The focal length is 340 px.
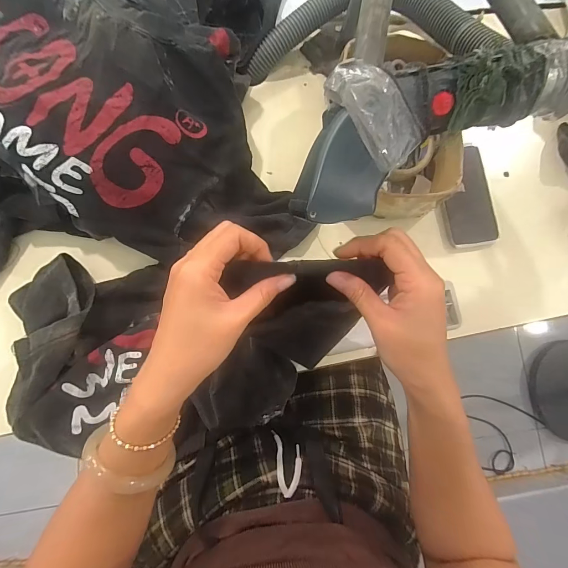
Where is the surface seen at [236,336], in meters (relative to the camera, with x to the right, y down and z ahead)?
(-0.035, 0.038, 0.245)

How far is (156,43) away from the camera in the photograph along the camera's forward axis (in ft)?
1.252

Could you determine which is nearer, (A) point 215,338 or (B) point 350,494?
(A) point 215,338

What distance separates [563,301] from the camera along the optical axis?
19.98 inches

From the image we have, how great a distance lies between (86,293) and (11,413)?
0.521ft

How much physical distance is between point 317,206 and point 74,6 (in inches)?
15.43

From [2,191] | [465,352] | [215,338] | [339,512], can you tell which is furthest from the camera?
[465,352]

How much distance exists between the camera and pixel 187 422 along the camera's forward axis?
1.440 feet

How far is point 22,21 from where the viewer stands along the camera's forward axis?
398 millimetres

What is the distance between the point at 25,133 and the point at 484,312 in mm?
618

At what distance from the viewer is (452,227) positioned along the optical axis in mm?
508

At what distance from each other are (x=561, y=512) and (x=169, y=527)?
1161mm

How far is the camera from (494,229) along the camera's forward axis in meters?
0.504

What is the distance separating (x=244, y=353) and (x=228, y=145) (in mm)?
263

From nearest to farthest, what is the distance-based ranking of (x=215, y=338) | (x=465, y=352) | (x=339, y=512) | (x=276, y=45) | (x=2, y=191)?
1. (x=215, y=338)
2. (x=339, y=512)
3. (x=2, y=191)
4. (x=276, y=45)
5. (x=465, y=352)

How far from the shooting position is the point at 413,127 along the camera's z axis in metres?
0.226

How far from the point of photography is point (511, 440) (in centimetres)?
126.1

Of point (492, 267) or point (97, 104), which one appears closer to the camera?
point (97, 104)

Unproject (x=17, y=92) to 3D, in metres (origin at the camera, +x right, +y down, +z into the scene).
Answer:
(-0.282, -0.202, 0.354)

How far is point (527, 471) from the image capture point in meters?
1.165

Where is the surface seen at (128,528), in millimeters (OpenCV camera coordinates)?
(-130, 205, 281)

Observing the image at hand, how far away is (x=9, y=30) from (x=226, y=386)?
49.3cm

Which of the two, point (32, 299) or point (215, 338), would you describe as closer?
point (215, 338)
